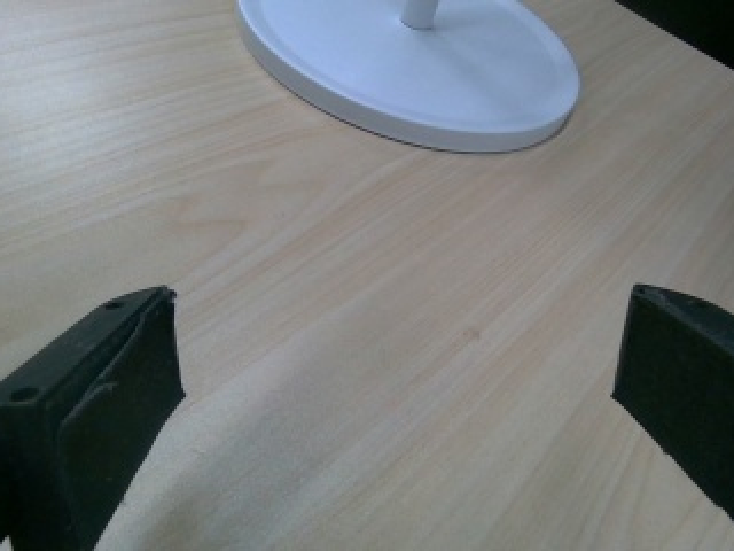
How far off is the surface at column 65, row 354 from the surface at column 641, row 359?
1. 0.06m
2. 0.10m
2
does the surface at column 244, row 331 sit closer to the lens than the surface at column 464, row 207 does
1. No
2. Yes
2
Am I right that the surface at column 271, row 418 is closer to the camera than the surface at column 641, row 359, or not?
1. No
2. Yes
1
How far does the camera sit from the surface at column 225, row 81?
1. 0.51m
2. 0.23m
2
Tell me the distance between the camera and the surface at column 301, row 412.
1. 0.15m
2. 0.28m
1
